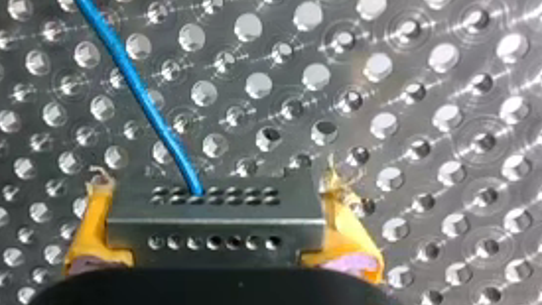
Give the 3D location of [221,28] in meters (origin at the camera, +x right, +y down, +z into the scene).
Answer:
(-0.017, -0.042, 0.204)

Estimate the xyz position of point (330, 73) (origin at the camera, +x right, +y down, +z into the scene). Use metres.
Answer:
(0.020, -0.027, 0.205)

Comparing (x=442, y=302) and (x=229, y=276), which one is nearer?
(x=229, y=276)

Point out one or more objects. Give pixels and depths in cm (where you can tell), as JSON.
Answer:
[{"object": "grey connector", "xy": [217, 219], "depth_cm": 12.2}, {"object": "blue cable", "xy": [123, 58]}]

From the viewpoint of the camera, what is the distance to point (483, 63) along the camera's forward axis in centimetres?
19.8

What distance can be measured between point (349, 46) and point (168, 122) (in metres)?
0.07

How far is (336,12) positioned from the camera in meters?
0.20

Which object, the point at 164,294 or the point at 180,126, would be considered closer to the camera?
the point at 164,294

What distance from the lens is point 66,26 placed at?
21.0 centimetres

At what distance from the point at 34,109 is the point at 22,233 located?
5.8 centimetres

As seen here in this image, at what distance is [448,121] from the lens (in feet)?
0.67

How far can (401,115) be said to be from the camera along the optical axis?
20.7 centimetres

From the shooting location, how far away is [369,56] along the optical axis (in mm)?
201

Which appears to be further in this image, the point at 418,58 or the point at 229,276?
the point at 418,58

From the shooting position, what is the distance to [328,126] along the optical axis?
0.21m

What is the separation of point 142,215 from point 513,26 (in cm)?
13.4

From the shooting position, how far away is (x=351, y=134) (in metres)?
0.21

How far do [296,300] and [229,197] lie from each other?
4.8cm
